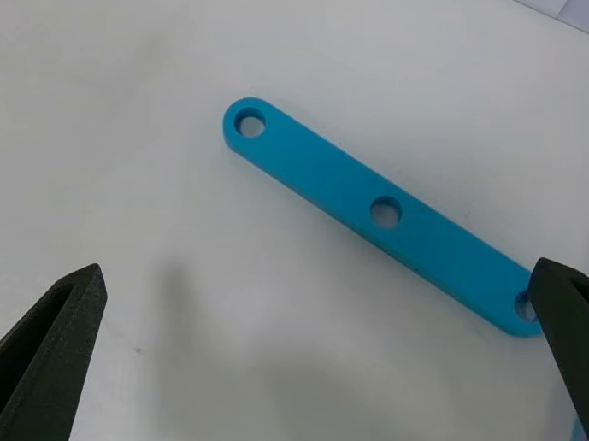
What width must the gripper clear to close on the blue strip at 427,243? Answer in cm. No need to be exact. 2
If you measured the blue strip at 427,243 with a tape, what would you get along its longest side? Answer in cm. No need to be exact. 11
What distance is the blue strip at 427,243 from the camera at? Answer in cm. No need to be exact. 17
